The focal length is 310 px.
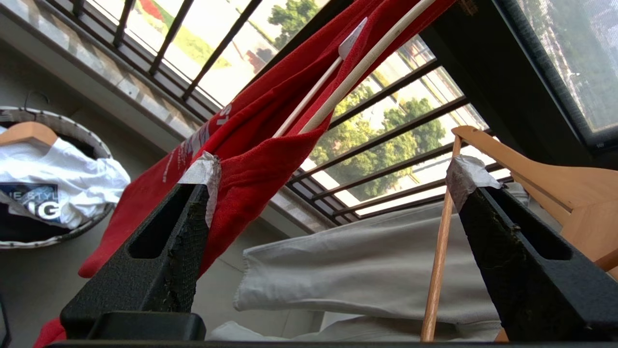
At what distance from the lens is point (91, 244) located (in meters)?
1.03

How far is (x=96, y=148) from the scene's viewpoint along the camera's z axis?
35.52 inches

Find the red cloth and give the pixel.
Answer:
(251, 164)

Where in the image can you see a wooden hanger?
(531, 170)

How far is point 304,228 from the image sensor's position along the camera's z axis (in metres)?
1.36

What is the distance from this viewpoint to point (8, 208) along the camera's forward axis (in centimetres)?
75.5
